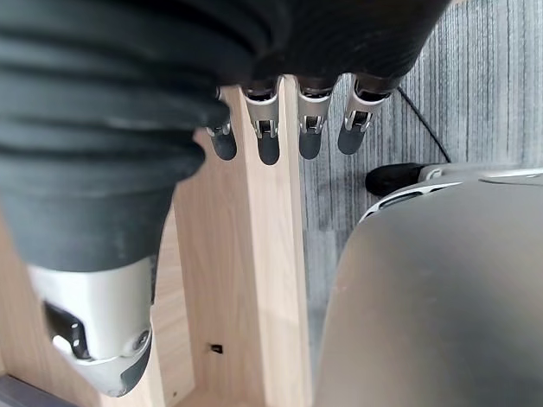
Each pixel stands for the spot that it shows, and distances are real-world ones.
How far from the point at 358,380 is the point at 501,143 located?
62.9 centimetres

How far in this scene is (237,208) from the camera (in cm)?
67.5

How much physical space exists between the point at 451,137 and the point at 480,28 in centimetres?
20.2

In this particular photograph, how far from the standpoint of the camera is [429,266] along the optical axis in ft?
0.359

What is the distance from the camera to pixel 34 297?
34.9cm

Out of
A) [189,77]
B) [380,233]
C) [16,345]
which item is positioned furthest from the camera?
[16,345]

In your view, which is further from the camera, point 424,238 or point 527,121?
point 527,121

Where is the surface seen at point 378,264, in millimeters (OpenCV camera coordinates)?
(48, 28, 124)

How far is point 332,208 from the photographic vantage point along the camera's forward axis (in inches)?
25.98

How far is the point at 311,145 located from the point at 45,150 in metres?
0.145

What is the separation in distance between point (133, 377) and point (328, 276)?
0.644m

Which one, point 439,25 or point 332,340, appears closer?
point 332,340

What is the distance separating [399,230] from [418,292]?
1.79 inches

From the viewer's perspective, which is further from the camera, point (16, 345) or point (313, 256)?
point (313, 256)

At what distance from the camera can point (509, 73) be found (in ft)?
1.730

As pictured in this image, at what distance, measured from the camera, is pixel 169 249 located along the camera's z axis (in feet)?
2.412

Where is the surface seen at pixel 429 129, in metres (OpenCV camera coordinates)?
(0.318, -0.150, 0.578)

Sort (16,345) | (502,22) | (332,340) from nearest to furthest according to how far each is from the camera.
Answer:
(332,340) → (16,345) → (502,22)

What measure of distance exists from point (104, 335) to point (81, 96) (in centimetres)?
5.0

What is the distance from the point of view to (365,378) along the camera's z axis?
85 mm

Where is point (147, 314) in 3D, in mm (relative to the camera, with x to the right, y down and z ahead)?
(-32, 29, 67)

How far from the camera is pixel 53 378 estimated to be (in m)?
0.356

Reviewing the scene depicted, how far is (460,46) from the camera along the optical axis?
1.806 ft
